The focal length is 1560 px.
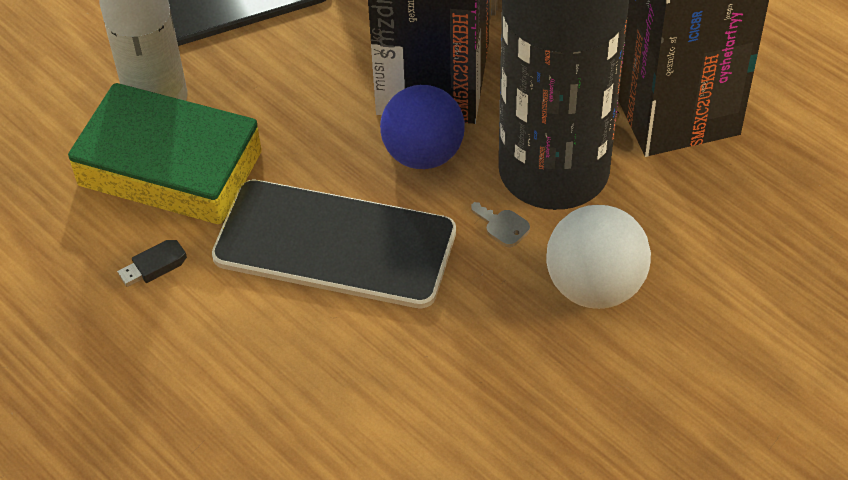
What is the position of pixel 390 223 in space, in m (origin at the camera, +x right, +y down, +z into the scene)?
(-0.022, -0.011, 1.028)

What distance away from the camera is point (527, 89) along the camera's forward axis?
37.76 inches

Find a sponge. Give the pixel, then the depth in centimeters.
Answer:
(166, 152), 103.7 centimeters

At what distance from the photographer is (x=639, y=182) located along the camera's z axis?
1.054 metres

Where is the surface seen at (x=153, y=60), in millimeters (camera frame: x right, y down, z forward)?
(-182, -121, 1055)

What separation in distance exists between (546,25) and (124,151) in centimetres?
30.7

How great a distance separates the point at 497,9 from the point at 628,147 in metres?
0.161

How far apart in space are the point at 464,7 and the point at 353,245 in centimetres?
16.9

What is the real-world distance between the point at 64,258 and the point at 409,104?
248mm

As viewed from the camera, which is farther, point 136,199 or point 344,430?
point 136,199

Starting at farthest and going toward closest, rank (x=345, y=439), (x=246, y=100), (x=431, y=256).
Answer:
1. (x=246, y=100)
2. (x=431, y=256)
3. (x=345, y=439)

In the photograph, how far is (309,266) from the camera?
100.8 centimetres

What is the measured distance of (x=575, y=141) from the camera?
98.8 cm

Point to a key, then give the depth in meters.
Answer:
(503, 225), 1.031 meters

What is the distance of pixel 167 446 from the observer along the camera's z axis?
3.083 ft

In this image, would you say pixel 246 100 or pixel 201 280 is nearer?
pixel 201 280

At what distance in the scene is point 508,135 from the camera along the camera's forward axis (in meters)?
1.011

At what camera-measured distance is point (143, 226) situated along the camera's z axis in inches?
41.01

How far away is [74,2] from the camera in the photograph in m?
1.172
